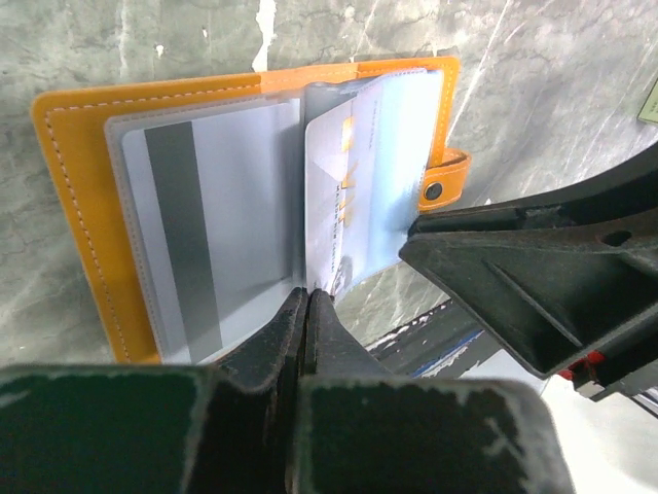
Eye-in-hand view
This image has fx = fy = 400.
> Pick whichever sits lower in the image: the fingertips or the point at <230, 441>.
The point at <230, 441>
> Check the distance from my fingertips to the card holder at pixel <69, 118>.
3.8 in
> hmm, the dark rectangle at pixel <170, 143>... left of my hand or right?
Left
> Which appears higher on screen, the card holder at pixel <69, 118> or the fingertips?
The card holder at pixel <69, 118>
